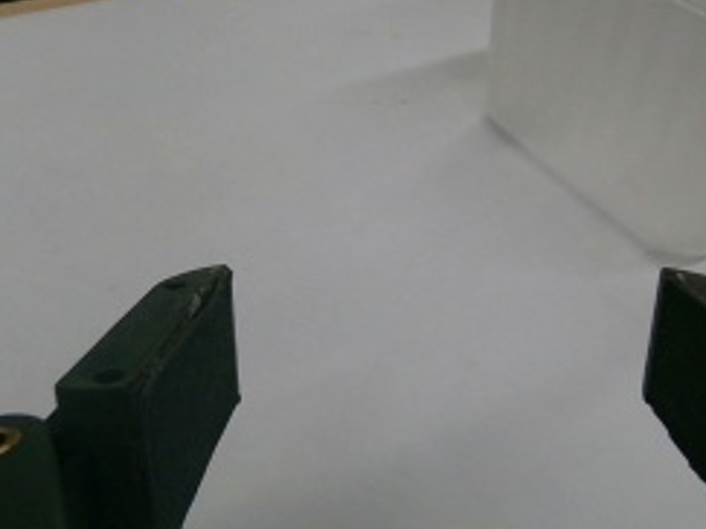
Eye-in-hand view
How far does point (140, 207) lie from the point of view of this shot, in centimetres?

Approximately 25.7 centimetres.

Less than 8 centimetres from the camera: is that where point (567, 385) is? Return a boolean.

False

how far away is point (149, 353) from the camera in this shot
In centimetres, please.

Approximately 7.5 centimetres.

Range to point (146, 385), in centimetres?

Approximately 7.0 centimetres.

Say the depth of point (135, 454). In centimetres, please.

Approximately 6.9 centimetres.

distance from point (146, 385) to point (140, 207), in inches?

Approximately 7.9 inches.

